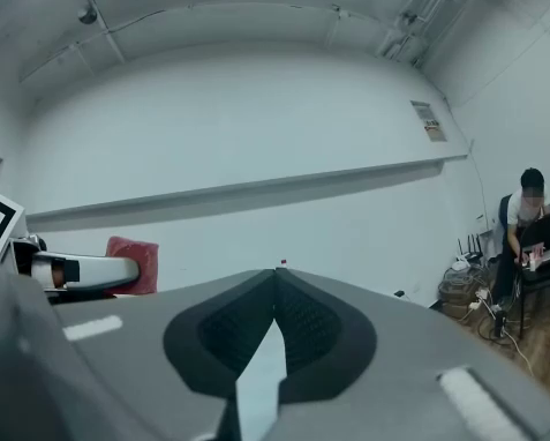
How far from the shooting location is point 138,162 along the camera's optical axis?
1.069 metres

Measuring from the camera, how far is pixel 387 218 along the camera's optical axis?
1391mm

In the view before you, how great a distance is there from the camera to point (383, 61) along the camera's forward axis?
1.478 meters

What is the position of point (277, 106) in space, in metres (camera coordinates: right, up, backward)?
(0.017, 0.917, -1.226)

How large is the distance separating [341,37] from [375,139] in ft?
4.701

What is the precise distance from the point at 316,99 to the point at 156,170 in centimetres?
143.4

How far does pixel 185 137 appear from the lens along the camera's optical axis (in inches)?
44.24

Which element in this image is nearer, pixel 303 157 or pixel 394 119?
pixel 303 157

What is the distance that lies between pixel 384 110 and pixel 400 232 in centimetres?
121.2

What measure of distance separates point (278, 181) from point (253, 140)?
0.361m

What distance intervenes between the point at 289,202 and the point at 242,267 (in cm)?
58.6

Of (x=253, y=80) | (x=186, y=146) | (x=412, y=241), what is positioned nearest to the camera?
(x=186, y=146)

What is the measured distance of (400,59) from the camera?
1.486 metres

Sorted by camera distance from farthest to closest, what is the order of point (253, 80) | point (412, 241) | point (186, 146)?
point (412, 241)
point (253, 80)
point (186, 146)

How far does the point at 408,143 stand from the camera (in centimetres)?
133.2

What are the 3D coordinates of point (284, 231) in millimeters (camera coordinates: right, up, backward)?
(68, -82, -1293)

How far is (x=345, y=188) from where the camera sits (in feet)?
4.522

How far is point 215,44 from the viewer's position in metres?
1.248

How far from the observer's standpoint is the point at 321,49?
1377 mm

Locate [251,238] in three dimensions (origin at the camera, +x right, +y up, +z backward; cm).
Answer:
(-16.6, -13.1, -126.7)

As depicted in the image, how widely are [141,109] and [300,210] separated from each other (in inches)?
64.37

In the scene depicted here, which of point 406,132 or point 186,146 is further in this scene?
point 406,132

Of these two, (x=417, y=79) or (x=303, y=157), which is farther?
(x=417, y=79)
